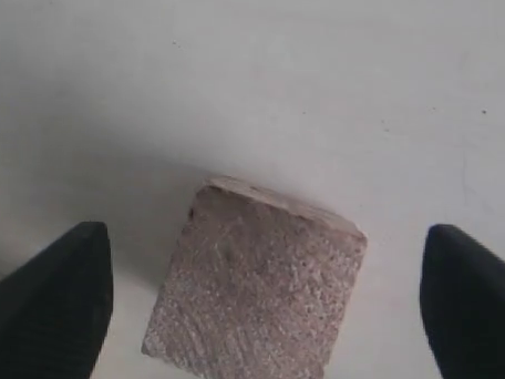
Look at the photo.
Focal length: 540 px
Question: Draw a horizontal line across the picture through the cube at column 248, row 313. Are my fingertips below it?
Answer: no

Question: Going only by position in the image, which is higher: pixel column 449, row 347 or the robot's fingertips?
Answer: the robot's fingertips

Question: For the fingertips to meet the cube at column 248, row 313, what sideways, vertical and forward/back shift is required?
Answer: left by 0.4 centimeters, down by 2.6 centimeters, forward by 1.3 centimeters

